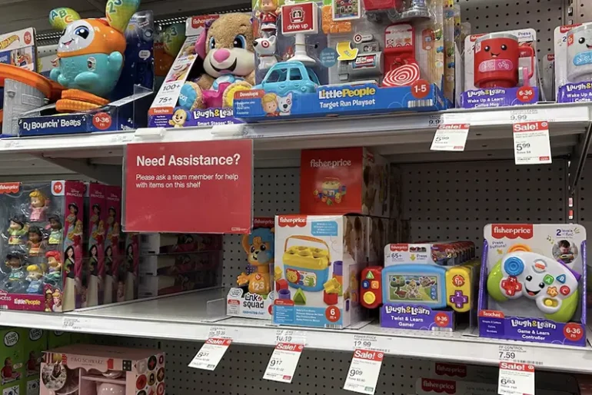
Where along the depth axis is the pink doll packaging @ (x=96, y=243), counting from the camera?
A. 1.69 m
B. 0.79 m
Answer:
A.
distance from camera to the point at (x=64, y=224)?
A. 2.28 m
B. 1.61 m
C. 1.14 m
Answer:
B.
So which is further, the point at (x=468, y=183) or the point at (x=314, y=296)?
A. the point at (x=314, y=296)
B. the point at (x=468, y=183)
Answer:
B.
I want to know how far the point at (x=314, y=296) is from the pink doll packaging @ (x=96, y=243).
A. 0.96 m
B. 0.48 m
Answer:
B.
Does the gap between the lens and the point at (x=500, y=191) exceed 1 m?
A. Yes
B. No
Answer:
A.
